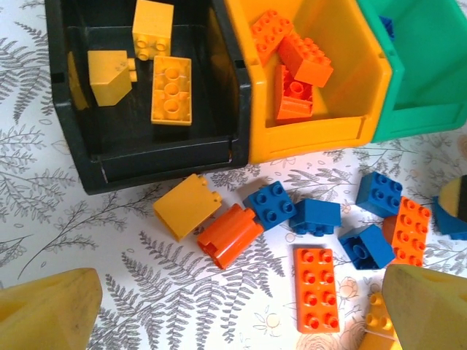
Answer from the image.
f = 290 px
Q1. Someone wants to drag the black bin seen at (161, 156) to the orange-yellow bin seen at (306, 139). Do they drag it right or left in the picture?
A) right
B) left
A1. A)

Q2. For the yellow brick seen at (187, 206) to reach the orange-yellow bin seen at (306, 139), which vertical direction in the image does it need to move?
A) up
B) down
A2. A)

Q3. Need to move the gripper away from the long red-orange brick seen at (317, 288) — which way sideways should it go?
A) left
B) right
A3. A)

